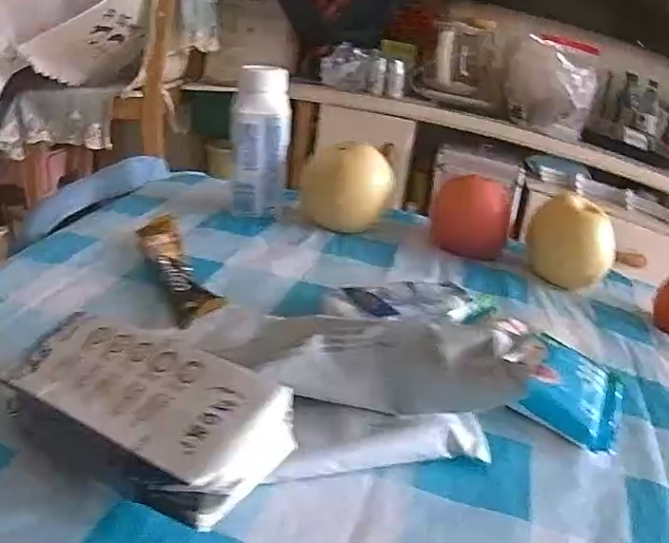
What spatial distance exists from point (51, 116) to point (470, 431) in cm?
149.9

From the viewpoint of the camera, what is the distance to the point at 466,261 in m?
0.494

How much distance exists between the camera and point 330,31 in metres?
1.467

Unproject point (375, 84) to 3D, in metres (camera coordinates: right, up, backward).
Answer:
(0.115, 0.474, -1.427)

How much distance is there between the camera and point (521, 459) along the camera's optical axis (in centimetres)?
27.0

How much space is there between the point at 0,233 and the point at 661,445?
1.742 metres

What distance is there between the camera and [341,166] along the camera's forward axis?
491mm

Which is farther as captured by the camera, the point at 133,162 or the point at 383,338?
the point at 133,162

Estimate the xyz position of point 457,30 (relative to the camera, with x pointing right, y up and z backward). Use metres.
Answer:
(0.328, 0.623, -1.392)

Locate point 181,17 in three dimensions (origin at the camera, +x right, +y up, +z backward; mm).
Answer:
(-353, 672, -1380)

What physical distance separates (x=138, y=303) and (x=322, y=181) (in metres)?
0.203

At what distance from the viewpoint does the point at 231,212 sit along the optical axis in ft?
1.733

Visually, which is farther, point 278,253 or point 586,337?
point 278,253

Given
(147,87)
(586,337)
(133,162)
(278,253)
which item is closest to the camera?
(586,337)

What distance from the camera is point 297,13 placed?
1.481m

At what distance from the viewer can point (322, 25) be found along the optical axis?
4.791ft

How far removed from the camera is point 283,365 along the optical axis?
23.8cm

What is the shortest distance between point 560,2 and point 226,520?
1683mm

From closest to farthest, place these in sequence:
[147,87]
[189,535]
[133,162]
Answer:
1. [189,535]
2. [133,162]
3. [147,87]

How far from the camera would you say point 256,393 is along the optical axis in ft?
0.681

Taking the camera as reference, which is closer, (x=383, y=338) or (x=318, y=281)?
(x=383, y=338)

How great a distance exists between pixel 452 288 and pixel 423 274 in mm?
70

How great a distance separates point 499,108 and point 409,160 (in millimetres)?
279
